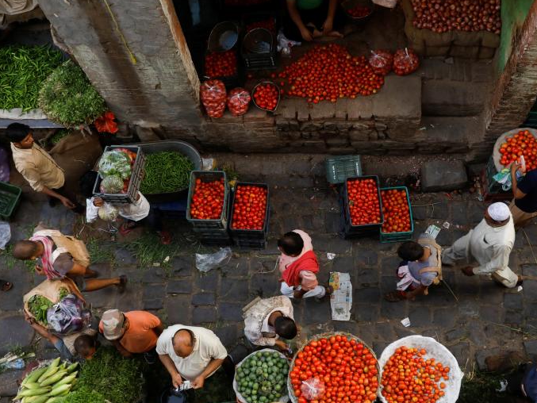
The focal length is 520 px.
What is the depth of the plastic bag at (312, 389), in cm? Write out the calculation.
Edges: (300, 389), (324, 389)
Real size ≈ 25.5 cm
Size in pixels = 324 - 300 = 24 px
Depth = focal length · real size / size in pixels = 520 · 25.5 / 24 = 552.5 cm
